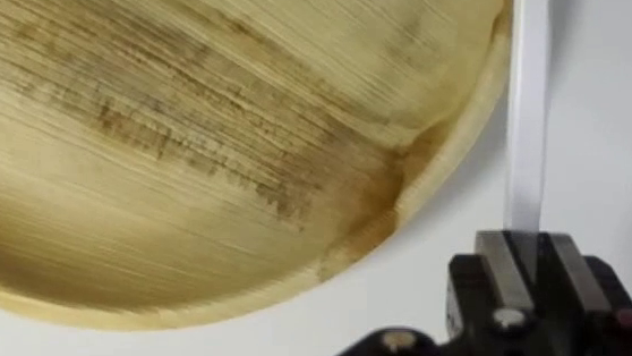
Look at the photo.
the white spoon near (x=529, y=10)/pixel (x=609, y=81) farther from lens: pixel (x=609, y=81)
